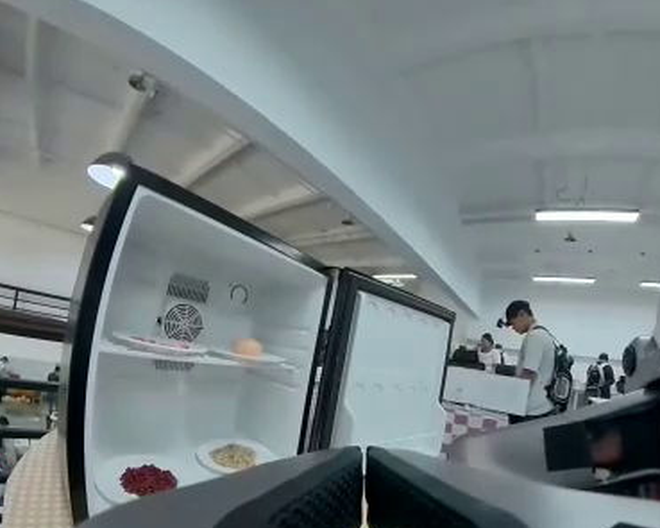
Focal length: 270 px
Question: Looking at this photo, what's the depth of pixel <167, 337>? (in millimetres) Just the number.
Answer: 491

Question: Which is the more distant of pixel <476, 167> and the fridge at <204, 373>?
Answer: pixel <476, 167>

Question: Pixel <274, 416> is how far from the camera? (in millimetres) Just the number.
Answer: 519

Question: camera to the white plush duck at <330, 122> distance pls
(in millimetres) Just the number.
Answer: no white plush duck in this image

